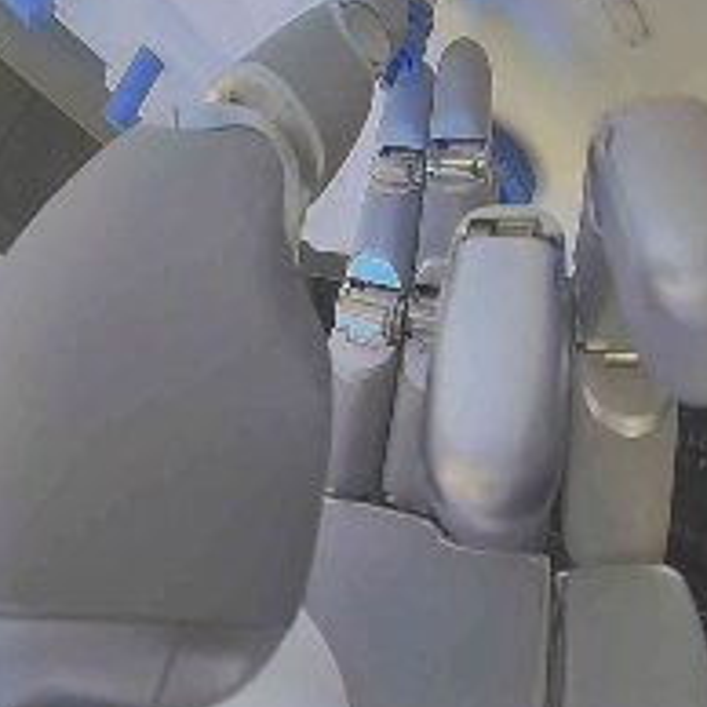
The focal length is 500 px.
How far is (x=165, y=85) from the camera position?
254 millimetres

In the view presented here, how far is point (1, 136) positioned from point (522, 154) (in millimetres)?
1387

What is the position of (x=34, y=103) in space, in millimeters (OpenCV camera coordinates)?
(-836, -495, 1033)

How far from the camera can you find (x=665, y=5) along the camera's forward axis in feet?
0.30

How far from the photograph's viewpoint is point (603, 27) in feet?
0.35

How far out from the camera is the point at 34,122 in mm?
1050

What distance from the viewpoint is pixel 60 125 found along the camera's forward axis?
1055 mm

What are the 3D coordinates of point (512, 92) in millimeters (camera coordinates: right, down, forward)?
(52, -64, 143)

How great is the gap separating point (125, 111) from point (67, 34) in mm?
179

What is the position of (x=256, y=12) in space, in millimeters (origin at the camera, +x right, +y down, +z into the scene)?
(-36, -103, 164)

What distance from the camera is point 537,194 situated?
179 mm

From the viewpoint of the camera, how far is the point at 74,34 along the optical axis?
1.010ft

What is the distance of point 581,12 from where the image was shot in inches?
4.17

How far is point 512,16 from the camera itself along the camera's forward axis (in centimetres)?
11.7
